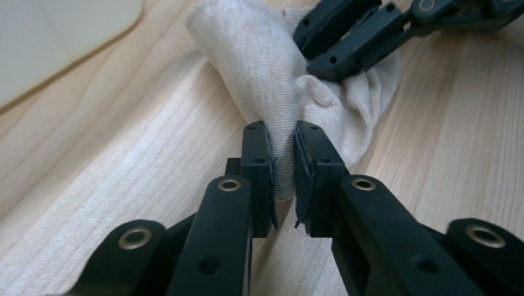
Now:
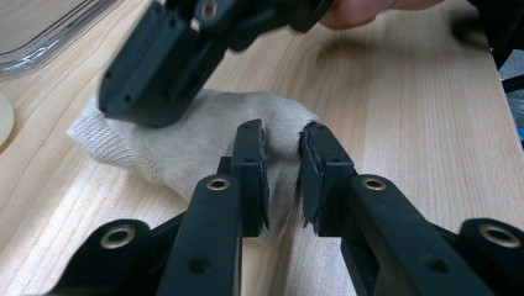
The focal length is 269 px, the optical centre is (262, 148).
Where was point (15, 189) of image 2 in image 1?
[140, 67]
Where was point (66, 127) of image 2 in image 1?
[182, 26]
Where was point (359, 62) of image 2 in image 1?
[453, 38]
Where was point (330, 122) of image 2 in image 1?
[419, 85]
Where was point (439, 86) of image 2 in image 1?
out of view
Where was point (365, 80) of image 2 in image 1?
[456, 56]
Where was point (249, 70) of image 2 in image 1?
hidden
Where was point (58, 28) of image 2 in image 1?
out of view
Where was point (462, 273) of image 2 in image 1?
on the gripper
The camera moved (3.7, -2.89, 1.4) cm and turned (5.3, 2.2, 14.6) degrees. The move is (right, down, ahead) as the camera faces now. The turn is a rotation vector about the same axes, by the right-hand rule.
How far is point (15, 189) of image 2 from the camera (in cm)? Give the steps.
In image 1: (140, 67)
Lens distortion: small
Without the rotation = (140, 67) rotated by (-5.3, -2.2, -14.6) degrees = (116, 126)
Shift in x = 116 - 15 = 101 px
Pixels from centre = 116 - 262 = -146 px
Depth = (focal length * move right - pixels from centre * move ahead) / shift = (269 * 3.7 - (-146) * 1.4) / 101 = (995.3 - (-204.4)) / 101 = 1199.7 / 101 = 11.9 cm
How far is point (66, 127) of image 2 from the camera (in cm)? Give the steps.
In image 1: (182, 26)
Lens distortion: small
Without the rotation = (182, 26) rotated by (-5.3, -2.2, -14.6) degrees = (149, 78)
Shift in x = 149 - 66 = 83 px
Pixels from centre = 149 - 262 = -113 px
Depth = (focal length * move right - pixels from centre * move ahead) / shift = (269 * 3.7 - (-113) * 1.4) / 83 = (995.3 - (-158.2)) / 83 = 1153.5 / 83 = 13.9 cm
